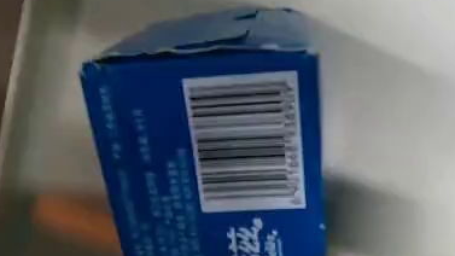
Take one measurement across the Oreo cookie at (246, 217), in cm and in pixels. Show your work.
True size ≈ 5.2 cm
Edge pixels: (115, 223), (323, 215)
Apparent size = √((323 - 115)² + (223 - 215)²) = 208 px
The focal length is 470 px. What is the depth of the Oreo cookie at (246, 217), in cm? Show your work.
Distance from the camera = focal length × true size / apparent size = 470 × 5.2 / 208 = 11.8 cm
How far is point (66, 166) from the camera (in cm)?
18.5
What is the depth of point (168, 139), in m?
0.108
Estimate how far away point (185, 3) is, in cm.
15.6
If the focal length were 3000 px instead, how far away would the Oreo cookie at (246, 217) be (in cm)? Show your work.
Distance from the camera = focal length × true size / apparent size = 3000 × 5.2 / 208 = 75.0 cm
